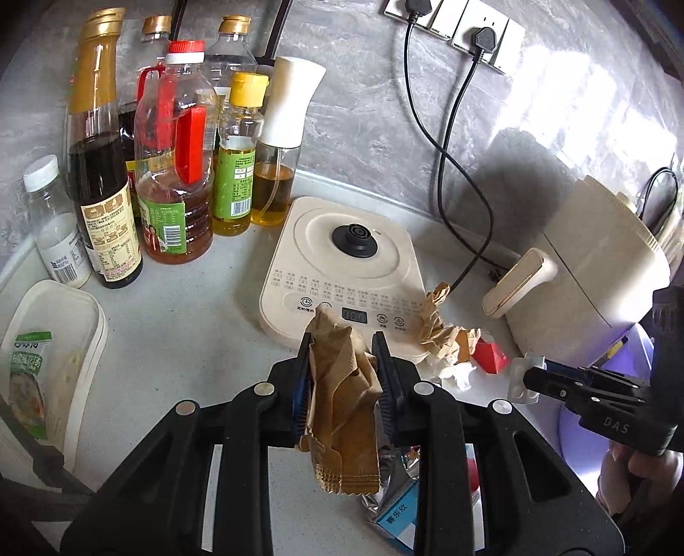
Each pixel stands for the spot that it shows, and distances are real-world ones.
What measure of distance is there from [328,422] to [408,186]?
34.5cm

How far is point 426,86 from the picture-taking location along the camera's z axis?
257 millimetres

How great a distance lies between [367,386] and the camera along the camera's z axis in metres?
0.082

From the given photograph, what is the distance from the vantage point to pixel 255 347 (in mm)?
211

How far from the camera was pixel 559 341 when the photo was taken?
24.2 centimetres

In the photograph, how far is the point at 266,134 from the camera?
248mm

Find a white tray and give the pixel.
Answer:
(81, 342)

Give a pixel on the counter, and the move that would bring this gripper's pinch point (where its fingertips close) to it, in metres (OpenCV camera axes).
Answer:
(179,334), offset (-0.139, 0.017, 0.061)

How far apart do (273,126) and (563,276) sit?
0.385m

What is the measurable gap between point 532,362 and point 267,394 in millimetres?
204

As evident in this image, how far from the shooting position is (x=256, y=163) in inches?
10.55

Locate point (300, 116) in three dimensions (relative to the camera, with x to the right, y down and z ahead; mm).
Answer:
(-44, -171, 248)

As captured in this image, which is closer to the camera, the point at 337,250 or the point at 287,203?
the point at 337,250

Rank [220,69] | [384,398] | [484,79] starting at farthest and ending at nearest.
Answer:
[484,79]
[220,69]
[384,398]

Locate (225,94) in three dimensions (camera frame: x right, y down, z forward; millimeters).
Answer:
(-112, -173, 192)

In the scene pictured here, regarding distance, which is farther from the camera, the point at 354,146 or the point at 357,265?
the point at 354,146

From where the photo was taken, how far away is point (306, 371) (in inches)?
3.59

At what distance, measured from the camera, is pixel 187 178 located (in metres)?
0.186

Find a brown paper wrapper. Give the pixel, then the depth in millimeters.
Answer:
(342, 410), 83 millimeters

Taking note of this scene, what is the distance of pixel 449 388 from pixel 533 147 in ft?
1.178
